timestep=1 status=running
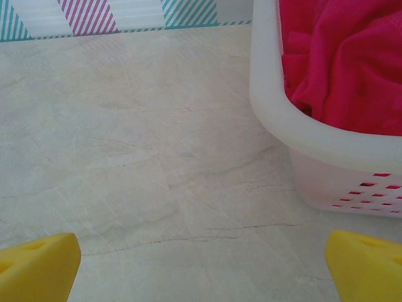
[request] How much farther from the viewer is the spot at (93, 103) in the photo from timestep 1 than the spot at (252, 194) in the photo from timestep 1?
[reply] About 100 mm.
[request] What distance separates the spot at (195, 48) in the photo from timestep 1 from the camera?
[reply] Approximately 337 mm.
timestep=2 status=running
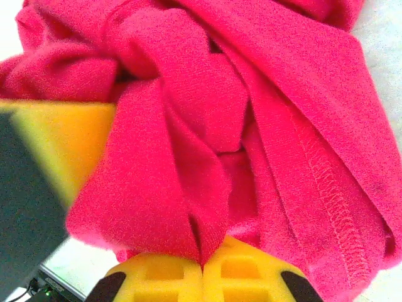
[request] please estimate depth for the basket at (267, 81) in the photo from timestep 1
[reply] The basket at (267, 81) in the photo from timestep 1 sits about 97 mm away.
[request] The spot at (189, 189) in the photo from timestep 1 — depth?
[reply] 193 mm or so.
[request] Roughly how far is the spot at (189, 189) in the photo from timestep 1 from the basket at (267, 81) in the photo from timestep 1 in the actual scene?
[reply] Just about 116 mm.
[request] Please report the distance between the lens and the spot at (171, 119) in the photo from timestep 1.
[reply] I'd estimate 249 mm.
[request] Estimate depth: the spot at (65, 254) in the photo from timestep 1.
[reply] Roughly 85 mm from the viewpoint.
